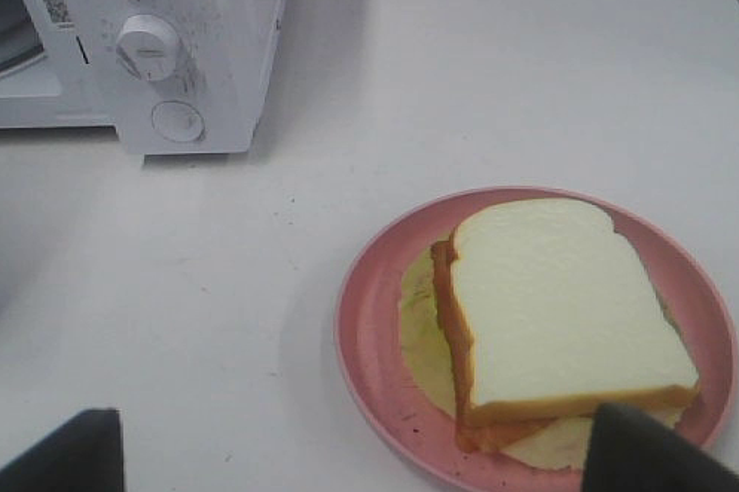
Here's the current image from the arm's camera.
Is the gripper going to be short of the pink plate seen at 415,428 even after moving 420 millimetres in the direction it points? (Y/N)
N
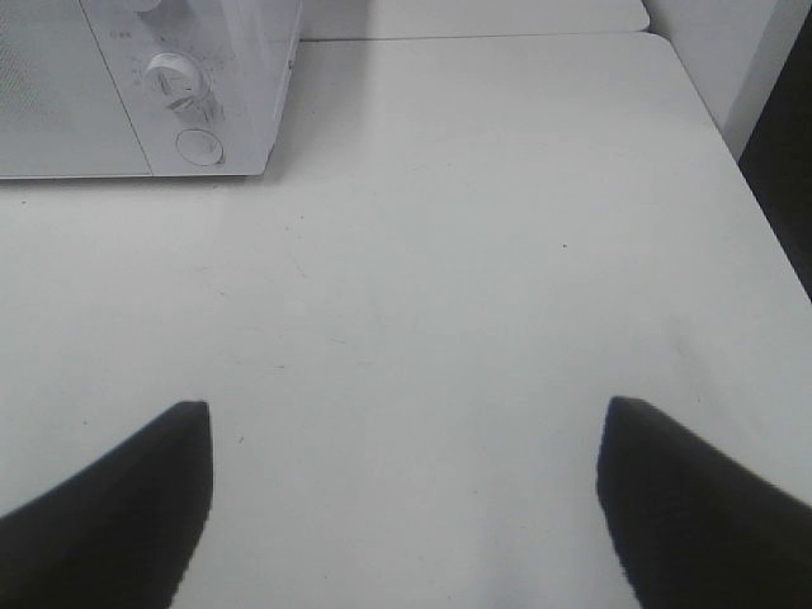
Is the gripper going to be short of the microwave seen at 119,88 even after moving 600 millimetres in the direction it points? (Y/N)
N
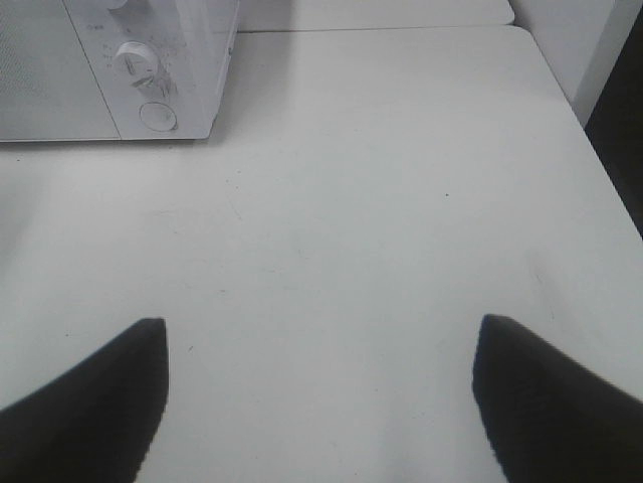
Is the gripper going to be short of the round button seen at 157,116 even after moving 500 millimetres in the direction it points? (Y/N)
N
